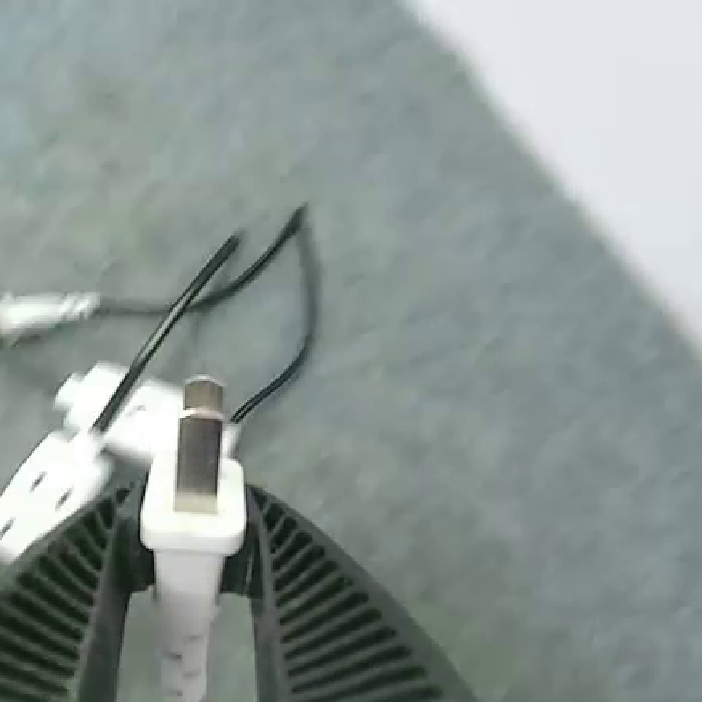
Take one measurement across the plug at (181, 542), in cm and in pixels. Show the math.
Physical size ≈ 1.5 cm
Opposite edges: (145, 542), (240, 542)
Size in pixels = 240 − 145 = 95 px
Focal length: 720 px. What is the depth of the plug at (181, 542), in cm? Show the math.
Distance from the camera = focal length × physical size ÷ size in pixels = 720 × 1.5 ÷ 95 = 11.4 cm
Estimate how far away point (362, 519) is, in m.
0.332
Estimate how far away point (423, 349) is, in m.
0.375
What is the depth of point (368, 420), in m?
0.352
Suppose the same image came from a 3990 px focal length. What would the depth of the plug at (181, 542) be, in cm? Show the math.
Distance from the camera = focal length × physical size ÷ size in pixels = 3990 × 1.5 ÷ 95 = 63.0 cm
